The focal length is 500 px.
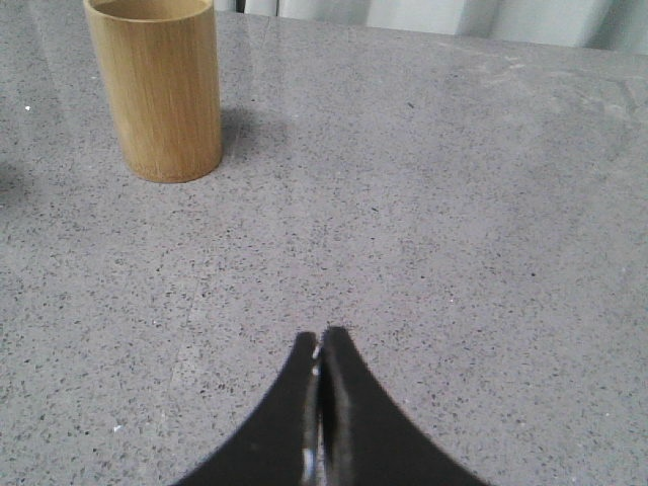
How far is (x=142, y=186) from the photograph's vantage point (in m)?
0.389

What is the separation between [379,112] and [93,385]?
359 mm

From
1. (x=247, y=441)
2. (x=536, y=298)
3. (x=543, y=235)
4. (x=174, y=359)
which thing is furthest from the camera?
(x=543, y=235)

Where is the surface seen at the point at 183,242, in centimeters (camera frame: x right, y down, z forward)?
(-9.6, 0.8, 35.2)

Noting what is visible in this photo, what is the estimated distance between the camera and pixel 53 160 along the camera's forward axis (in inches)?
15.85

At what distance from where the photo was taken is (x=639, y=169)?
47.2 centimetres

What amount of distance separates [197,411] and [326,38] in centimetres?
48.9

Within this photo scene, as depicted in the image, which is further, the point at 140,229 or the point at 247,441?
the point at 140,229

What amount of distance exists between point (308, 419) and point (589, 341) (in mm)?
303

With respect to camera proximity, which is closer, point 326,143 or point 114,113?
point 114,113

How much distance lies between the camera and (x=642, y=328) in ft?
1.096

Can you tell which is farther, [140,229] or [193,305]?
[140,229]

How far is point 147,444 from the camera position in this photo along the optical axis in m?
0.252

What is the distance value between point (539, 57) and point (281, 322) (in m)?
0.520

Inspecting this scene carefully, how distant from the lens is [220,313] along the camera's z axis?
0.313m

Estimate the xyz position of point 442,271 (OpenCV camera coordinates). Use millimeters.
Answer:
(87, 29, 355)

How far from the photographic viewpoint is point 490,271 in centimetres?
36.0

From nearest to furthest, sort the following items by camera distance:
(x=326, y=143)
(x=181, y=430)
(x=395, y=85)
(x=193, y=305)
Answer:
(x=181, y=430) < (x=193, y=305) < (x=326, y=143) < (x=395, y=85)

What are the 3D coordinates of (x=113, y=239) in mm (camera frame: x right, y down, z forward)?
(-143, 6, 348)

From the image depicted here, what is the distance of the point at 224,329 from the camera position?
0.304 m

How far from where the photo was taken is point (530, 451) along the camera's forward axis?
0.877 feet

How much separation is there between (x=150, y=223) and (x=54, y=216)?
67 mm

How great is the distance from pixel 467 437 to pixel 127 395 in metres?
0.184
